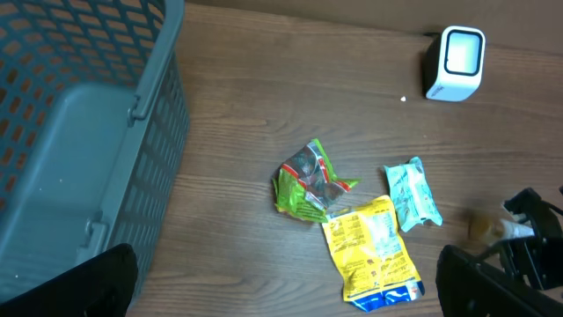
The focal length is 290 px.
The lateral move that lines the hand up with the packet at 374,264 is 153 mm right.
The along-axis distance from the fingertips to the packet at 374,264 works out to 281 mm.
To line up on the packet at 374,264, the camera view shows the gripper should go down.
